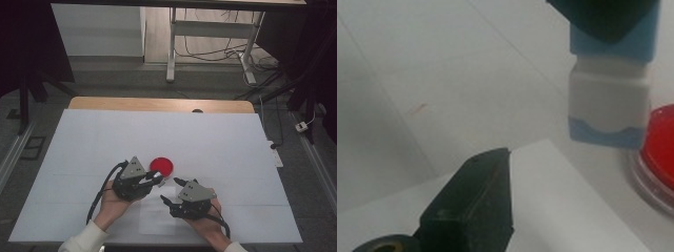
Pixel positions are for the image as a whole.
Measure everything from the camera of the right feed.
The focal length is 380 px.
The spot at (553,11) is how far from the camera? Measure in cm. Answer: 32.2 cm, roughly.
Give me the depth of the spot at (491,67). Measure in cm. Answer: Maybe 25.6 cm.
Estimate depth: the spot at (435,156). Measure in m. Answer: That's 0.197 m.
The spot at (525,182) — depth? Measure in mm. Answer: It's roughly 185 mm from the lens.
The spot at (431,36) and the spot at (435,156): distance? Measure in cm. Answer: I'd say 11.4 cm.
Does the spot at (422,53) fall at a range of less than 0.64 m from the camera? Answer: yes
